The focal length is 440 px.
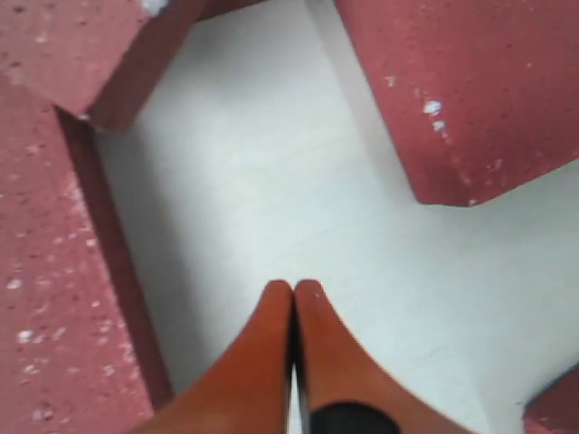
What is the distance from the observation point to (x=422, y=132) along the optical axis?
19.5 centimetres

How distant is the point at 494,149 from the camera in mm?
184

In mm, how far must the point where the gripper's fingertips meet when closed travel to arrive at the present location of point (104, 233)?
90

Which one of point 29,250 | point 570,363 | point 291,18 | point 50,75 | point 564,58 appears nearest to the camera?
point 50,75

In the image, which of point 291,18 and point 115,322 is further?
point 291,18

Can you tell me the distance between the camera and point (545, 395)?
0.810 feet

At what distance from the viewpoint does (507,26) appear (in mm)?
185

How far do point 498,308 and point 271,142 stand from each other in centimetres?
15.4

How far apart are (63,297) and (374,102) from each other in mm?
166

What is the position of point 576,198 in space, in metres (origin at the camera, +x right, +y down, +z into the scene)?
(0.164, 0.001, 0.256)

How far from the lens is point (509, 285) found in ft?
0.811

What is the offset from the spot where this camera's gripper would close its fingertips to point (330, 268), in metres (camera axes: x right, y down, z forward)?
(0.020, 0.004, 0.107)

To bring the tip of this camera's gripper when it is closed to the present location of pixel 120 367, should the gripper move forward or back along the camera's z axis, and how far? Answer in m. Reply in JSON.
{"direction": "forward", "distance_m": 0.040}

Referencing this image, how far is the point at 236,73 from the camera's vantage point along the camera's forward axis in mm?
216

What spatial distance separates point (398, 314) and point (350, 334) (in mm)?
157

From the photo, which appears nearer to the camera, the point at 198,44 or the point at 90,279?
the point at 90,279

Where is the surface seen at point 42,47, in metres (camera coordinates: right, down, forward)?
(-0.060, -0.036, 0.109)

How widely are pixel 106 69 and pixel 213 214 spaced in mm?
110

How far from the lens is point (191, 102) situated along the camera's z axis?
0.212 meters

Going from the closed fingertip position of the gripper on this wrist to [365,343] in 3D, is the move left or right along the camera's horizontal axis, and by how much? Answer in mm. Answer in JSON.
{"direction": "right", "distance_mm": 38}

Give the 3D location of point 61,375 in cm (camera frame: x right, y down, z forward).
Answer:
(-7.9, 6.2, 15.6)

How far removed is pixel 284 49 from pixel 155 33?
4.24 inches

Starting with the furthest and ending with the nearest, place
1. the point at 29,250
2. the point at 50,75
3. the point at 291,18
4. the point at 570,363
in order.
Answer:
the point at 570,363 > the point at 291,18 > the point at 29,250 > the point at 50,75

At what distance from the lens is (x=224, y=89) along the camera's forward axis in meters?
0.215

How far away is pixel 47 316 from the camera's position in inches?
6.09
